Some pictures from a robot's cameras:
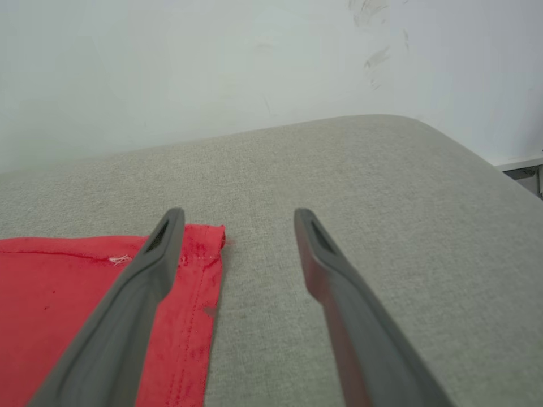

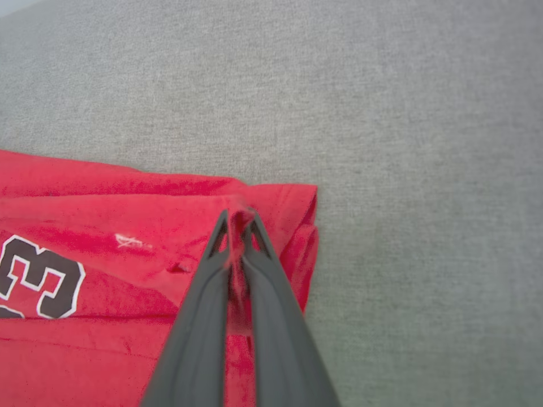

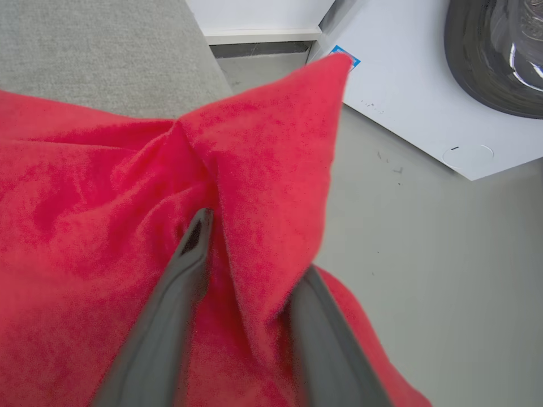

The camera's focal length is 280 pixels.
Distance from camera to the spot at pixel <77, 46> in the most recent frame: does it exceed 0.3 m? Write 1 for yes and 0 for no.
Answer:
0
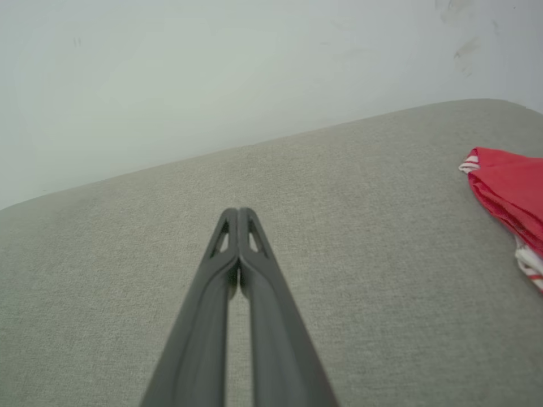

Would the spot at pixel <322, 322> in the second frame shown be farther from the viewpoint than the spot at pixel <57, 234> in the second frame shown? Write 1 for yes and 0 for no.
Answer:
0
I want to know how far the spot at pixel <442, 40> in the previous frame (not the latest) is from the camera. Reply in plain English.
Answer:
Its depth is about 0.504 m.
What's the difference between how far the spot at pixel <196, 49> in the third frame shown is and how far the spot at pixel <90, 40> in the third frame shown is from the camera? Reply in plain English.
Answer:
0.048 m behind.
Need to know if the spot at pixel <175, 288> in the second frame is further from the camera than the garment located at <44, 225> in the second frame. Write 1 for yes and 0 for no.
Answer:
0
